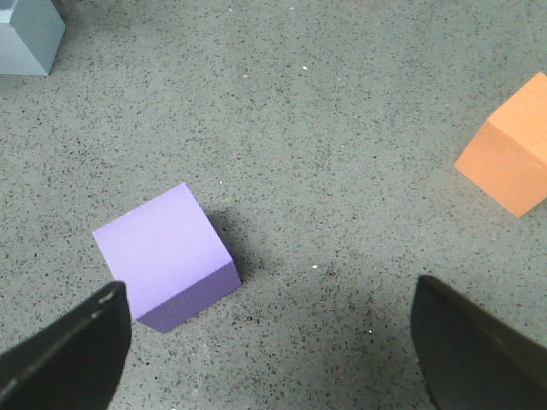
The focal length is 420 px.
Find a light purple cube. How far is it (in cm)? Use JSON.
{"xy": [162, 248], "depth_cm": 24.3}
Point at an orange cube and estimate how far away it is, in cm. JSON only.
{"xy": [504, 160], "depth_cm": 28.4}
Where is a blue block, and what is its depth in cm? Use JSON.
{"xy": [31, 23], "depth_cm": 34.6}
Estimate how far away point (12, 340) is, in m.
0.280
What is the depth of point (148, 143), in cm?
34.3
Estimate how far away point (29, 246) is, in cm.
30.7
